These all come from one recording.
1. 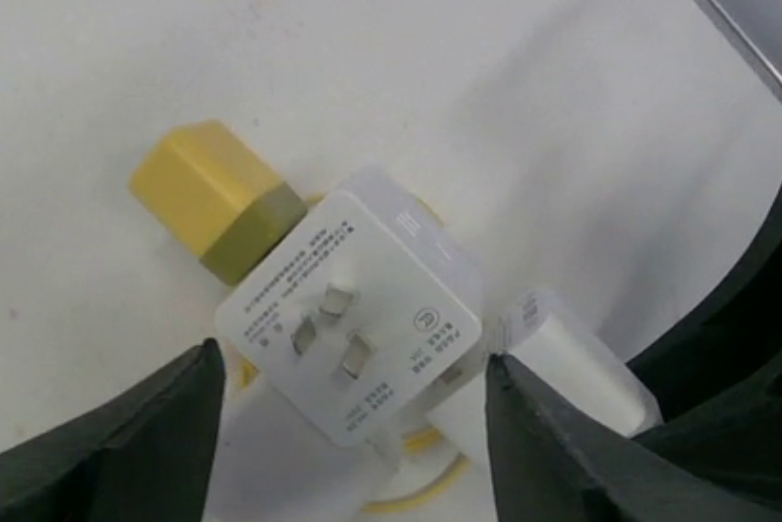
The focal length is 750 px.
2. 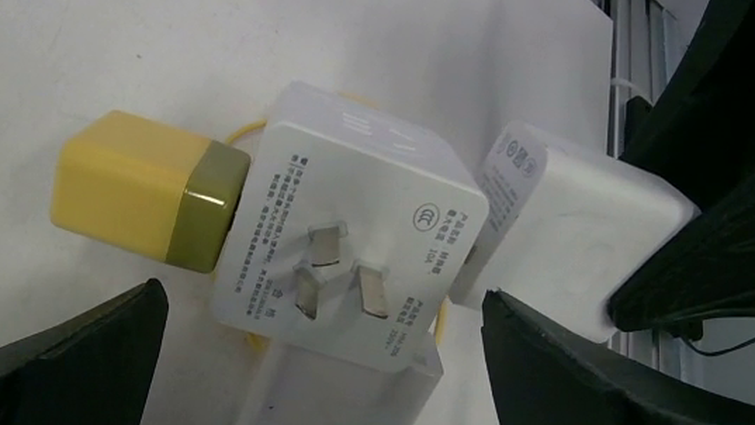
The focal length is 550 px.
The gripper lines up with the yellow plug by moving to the left.
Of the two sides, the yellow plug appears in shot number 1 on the left.
